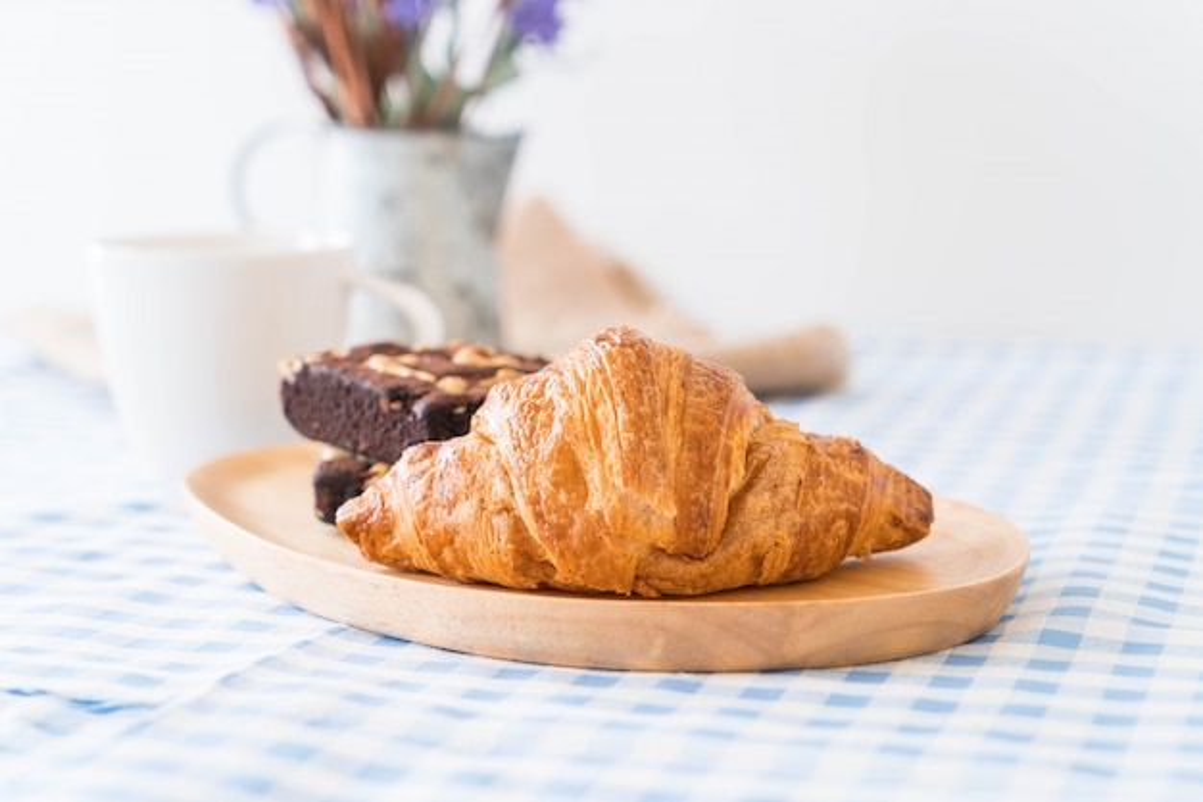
The 3D distance between the white ceramic cup near (x=220, y=335) and the beige cloth napkin near (x=546, y=316) comes to 27.9 cm.
The estimated width of the white ceramic cup near (x=220, y=335) is 7.0 cm.
From the lens, the wooden plate near (x=613, y=629) is about 58.0 cm away.
At full length, the croissant near (x=631, y=483) measures close to 13.9 cm.
Ranking the white ceramic cup near (x=220, y=335) and the chocolate brownie slice near (x=392, y=393) by depth, the farther comes out as the white ceramic cup.
Checking the croissant near (x=631, y=483) against the beige cloth napkin near (x=546, y=316), the farther from the camera turns out to be the beige cloth napkin.
